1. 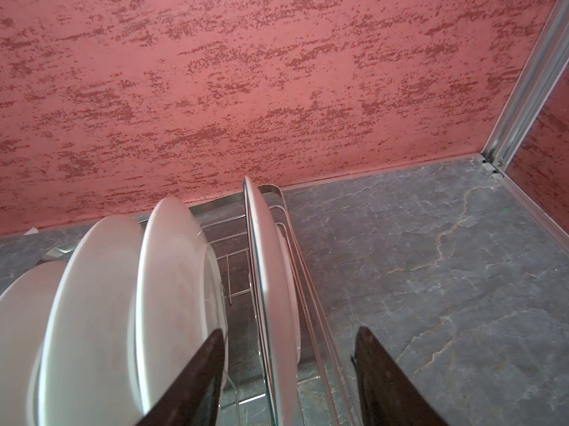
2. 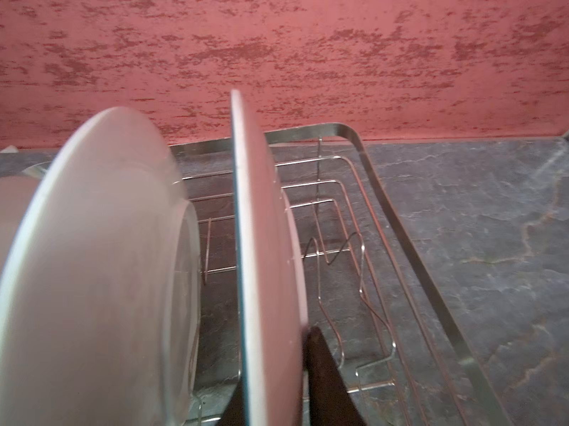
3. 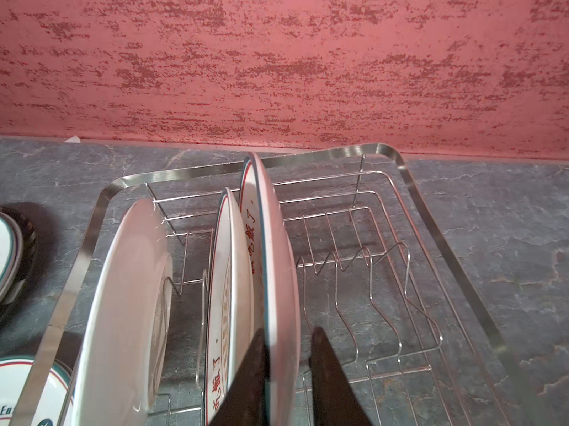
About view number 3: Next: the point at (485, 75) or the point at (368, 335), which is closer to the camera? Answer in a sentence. Of the point at (368, 335) and the point at (485, 75), the one nearer the lens is the point at (368, 335).
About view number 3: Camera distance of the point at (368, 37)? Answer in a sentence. Looking through the camera, the point at (368, 37) is about 0.283 metres away.
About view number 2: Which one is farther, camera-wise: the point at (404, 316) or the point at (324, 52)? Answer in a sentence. Of the pair the point at (404, 316) and the point at (324, 52), the one farther out is the point at (324, 52).
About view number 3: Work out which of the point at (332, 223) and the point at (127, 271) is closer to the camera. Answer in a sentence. Looking at the point at (332, 223) and the point at (127, 271), what sits nearer the lens is the point at (127, 271).
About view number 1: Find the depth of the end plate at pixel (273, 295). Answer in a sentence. The depth of the end plate at pixel (273, 295) is 0.125 metres.
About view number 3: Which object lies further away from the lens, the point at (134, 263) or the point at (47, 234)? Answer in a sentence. Between the point at (134, 263) and the point at (47, 234), the one lying at greater depth is the point at (47, 234).
